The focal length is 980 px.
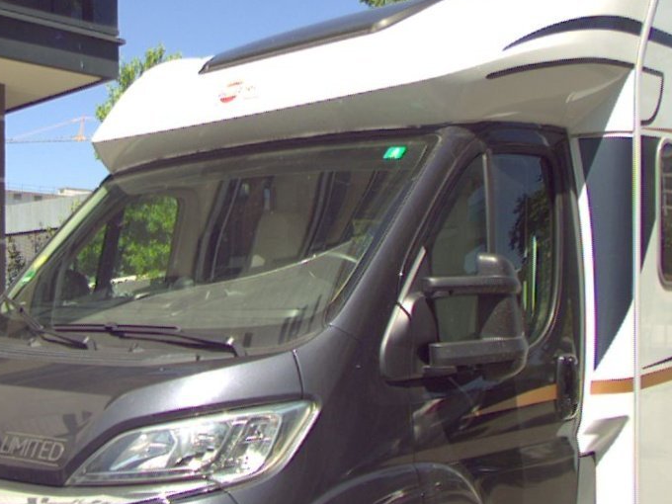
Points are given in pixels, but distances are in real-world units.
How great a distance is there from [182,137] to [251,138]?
0.32 meters

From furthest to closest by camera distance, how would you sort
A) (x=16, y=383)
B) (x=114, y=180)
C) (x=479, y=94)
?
(x=114, y=180) > (x=479, y=94) > (x=16, y=383)

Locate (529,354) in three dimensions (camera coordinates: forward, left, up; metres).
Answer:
(3.27, -0.58, -0.31)

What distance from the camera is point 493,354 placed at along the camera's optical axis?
120 inches

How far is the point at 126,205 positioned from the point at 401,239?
161cm

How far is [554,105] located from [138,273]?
61.3 inches

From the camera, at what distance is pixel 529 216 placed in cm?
386

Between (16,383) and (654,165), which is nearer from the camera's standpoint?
(16,383)

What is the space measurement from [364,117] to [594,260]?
0.98m

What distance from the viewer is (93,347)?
316 centimetres

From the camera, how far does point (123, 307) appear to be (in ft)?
10.8

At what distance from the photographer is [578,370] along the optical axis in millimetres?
3610

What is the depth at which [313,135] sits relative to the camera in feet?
12.0

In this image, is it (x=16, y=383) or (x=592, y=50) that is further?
(x=592, y=50)

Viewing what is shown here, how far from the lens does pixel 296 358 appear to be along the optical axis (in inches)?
108

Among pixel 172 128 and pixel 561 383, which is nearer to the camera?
pixel 561 383

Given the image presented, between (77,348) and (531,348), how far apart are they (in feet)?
4.83

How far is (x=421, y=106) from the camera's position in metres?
3.41

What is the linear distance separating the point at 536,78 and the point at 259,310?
4.10 ft

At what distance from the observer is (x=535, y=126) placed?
366cm

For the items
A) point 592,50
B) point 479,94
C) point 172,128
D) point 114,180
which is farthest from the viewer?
point 114,180

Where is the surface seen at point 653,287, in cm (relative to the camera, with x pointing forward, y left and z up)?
(395, -112, -13)

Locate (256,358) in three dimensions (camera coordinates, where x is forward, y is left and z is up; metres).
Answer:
(2.65, 0.21, -0.27)
